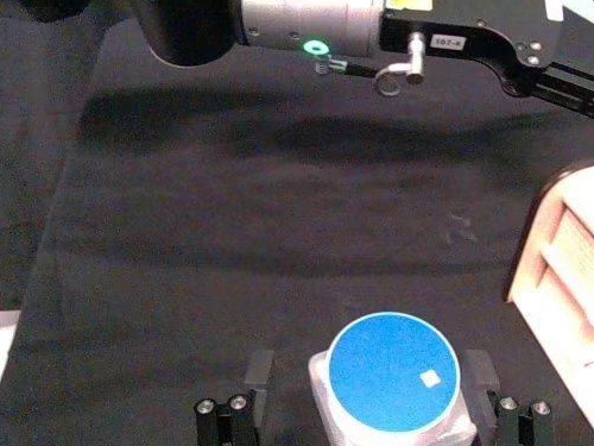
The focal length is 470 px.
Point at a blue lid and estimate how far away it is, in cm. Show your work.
Position in the image: (393, 368)
Edges: (394, 313), (394, 431)
Size in the image = 431 - 313 = 118 px
Real size ≈ 4.9 cm
Depth = focal length × real size / size in the image = 470 × 4.9 / 118 = 19.5 cm
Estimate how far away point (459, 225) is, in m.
0.323
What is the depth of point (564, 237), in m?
0.227
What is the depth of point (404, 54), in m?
0.275
